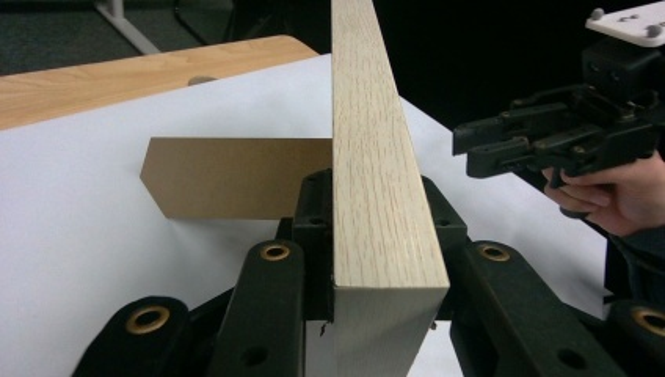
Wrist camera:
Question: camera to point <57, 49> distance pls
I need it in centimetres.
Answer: I'd estimate 128.0 centimetres.

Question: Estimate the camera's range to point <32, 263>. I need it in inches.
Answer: The depth is 8.3 inches.

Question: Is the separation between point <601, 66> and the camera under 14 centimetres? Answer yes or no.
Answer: No.

